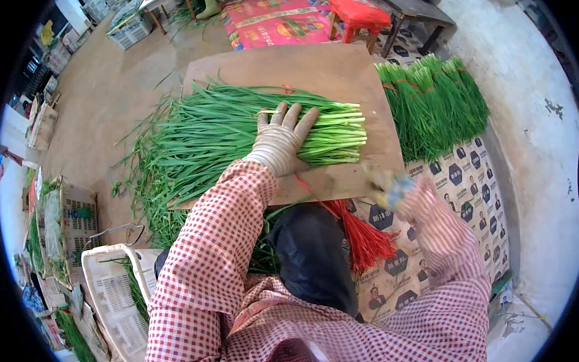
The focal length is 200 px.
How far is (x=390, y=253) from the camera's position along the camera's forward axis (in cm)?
71.1

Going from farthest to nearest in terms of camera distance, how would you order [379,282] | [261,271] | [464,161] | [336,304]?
[464,161], [379,282], [261,271], [336,304]

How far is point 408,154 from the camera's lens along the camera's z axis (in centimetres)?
76.6

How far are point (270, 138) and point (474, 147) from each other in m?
1.364

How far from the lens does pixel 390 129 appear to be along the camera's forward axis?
0.438 metres

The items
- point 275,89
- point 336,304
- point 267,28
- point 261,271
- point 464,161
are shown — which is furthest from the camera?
point 267,28

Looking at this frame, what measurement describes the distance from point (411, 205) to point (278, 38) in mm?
1217

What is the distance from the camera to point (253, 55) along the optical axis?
0.489 m

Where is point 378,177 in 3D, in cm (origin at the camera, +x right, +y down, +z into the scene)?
(16.7, -0.5, 33.8)

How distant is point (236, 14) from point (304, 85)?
1.316 metres

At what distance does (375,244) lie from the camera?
0.713m

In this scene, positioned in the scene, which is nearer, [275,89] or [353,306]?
[353,306]

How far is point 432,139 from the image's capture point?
716mm

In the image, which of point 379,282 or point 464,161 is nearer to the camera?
point 379,282

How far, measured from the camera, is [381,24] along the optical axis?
674mm

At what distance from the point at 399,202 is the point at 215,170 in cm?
36.6

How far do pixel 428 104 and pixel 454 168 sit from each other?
404 mm

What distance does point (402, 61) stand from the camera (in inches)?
37.59

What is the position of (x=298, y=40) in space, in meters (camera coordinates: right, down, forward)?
(0.049, -0.859, 0.971)

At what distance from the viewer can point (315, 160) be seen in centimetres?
40.7

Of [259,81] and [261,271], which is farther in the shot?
[261,271]

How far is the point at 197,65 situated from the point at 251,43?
0.689 m

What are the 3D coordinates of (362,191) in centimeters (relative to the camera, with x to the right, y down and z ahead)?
(14.9, 2.2, 38.1)
